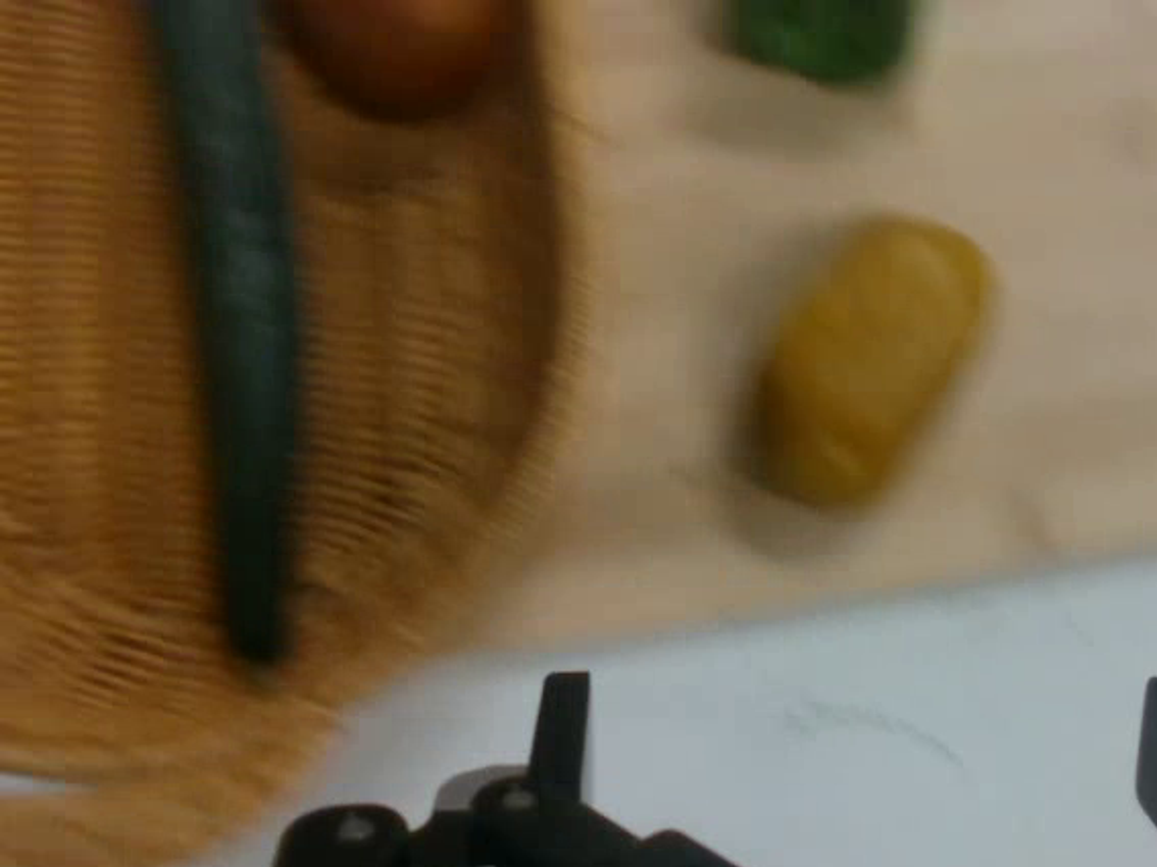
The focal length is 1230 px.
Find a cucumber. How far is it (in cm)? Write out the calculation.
Position in the image: (207, 39)
Edges: (199, 332), (298, 320)
Span in pixels = √((298 - 199)² + (332 - 320)²) = 100 px
True span ≈ 2.9 cm
Depth = focal length · true span / span in pixels = 1230 · 2.9 / 100 = 35.7 cm
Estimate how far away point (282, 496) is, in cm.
37.1
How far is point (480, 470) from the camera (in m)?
0.384
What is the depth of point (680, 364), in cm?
39.9
